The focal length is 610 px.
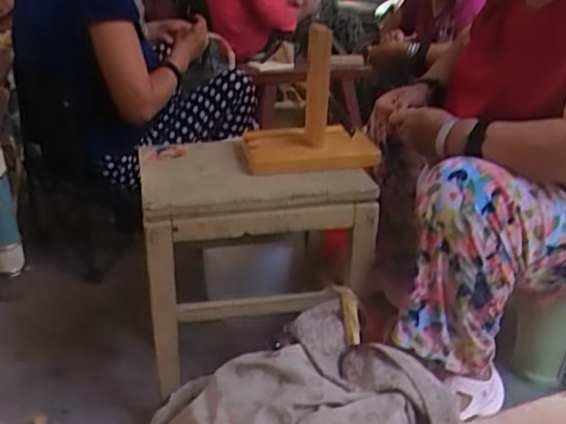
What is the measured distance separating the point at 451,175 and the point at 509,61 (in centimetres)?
29.5

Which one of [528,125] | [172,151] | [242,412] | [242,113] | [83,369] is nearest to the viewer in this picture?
[242,412]

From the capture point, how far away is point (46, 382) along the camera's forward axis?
122.8 cm

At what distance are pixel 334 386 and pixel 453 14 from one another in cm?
170.0

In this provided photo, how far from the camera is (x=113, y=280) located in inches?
59.99

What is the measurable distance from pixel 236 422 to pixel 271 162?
42.0 centimetres

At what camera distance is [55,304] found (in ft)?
4.778

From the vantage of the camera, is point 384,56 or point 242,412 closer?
point 242,412

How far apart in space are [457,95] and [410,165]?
20.3cm

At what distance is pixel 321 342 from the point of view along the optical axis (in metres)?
0.981

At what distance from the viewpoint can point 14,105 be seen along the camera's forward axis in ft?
6.122

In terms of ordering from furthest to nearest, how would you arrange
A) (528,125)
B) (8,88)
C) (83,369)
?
(8,88), (83,369), (528,125)

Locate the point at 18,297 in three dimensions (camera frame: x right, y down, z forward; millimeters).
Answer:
(-627, 203, 1457)

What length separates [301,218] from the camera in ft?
3.170

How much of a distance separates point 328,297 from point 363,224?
0.139 metres

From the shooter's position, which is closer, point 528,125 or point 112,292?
point 528,125

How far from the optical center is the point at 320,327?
3.330 feet

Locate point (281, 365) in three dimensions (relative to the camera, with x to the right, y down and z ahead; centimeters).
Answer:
(-0.2, 23.0, 92.1)

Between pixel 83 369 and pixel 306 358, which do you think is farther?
pixel 83 369

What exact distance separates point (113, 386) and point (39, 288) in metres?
0.402

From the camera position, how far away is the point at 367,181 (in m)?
0.975

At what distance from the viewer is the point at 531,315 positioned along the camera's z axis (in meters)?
1.294

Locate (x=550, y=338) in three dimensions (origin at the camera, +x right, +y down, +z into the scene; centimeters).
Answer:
(56.0, 26.5, 128.3)
